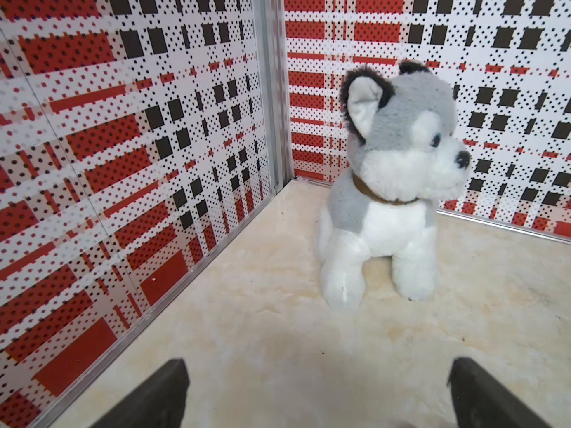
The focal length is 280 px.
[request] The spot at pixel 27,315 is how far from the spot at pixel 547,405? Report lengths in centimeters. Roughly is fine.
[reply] Around 46 cm.
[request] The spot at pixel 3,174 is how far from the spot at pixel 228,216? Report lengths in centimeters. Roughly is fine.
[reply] Around 28 cm.
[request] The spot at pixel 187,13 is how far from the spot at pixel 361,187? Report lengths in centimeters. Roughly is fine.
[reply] Around 28 cm.
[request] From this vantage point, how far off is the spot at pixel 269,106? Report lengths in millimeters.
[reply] The spot at pixel 269,106 sits about 498 mm away.
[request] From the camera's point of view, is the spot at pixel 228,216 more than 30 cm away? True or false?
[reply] True
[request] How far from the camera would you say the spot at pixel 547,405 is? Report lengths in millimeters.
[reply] Approximately 214 mm.
